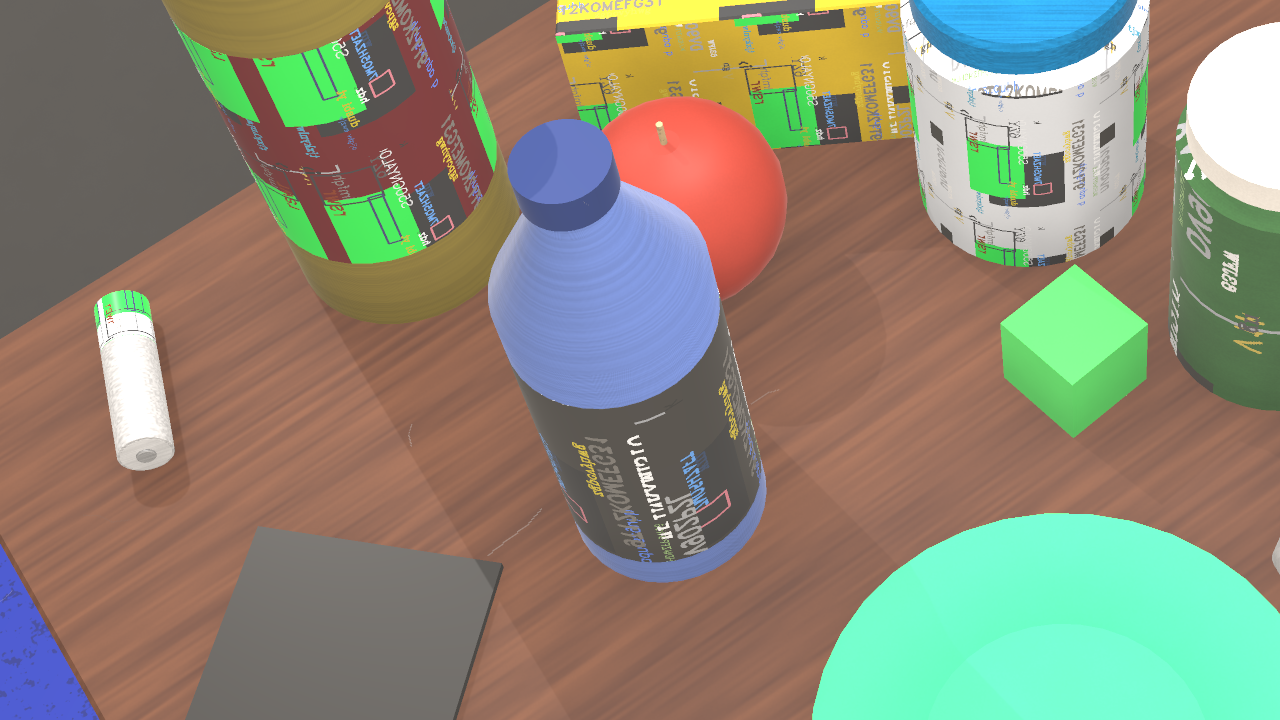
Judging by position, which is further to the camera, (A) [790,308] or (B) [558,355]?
(A) [790,308]

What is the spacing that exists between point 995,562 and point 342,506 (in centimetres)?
23.5

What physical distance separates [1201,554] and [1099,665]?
4.9 centimetres

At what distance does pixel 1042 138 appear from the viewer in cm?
74.1

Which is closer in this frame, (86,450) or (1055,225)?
(1055,225)

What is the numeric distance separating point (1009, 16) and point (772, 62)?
0.122 m

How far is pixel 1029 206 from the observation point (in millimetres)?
773

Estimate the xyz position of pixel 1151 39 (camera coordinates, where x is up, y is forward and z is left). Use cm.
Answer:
(12.3, 85.7, -19.6)

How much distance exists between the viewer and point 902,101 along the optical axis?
0.832 metres

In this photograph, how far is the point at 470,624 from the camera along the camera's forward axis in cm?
76.7

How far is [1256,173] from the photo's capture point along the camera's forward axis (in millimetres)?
661

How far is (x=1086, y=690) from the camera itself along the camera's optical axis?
714 millimetres

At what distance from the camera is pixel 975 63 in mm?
721

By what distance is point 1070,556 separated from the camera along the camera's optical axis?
73.2cm

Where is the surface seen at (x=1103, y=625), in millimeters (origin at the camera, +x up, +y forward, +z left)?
(-86, 725, -150)

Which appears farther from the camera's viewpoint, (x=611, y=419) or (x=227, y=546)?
(x=227, y=546)

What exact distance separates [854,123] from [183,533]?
29.2cm
